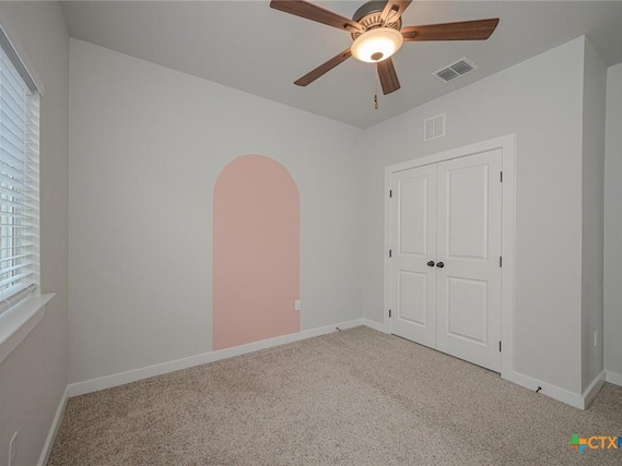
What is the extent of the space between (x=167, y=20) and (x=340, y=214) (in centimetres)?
262

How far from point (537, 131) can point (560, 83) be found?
0.36 m

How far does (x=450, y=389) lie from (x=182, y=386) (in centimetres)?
219

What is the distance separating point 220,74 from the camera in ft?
8.91

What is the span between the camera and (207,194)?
281 cm

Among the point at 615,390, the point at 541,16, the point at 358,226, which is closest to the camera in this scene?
the point at 541,16

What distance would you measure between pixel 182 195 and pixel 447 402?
110 inches

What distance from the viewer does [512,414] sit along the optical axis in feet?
6.60

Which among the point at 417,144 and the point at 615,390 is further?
the point at 417,144

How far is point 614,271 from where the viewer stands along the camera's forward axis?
96.0 inches

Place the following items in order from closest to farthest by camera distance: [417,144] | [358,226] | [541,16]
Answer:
[541,16]
[417,144]
[358,226]

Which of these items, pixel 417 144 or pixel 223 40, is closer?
pixel 223 40

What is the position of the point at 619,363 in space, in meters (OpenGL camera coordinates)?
(2.59, -1.10, -2.41)

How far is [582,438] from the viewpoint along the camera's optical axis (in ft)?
5.86

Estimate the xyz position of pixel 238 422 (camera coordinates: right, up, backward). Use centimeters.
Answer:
(-48, -126, -191)

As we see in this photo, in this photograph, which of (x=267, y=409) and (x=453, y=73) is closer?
(x=267, y=409)

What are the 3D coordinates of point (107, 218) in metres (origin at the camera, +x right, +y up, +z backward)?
(-1.65, 0.12, -2.34)

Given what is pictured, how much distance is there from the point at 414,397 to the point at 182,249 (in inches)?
91.6

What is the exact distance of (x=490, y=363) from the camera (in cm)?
264

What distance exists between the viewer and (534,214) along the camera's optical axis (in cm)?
237

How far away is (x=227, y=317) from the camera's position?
293 cm

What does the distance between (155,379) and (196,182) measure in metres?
1.77

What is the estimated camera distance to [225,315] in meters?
2.92
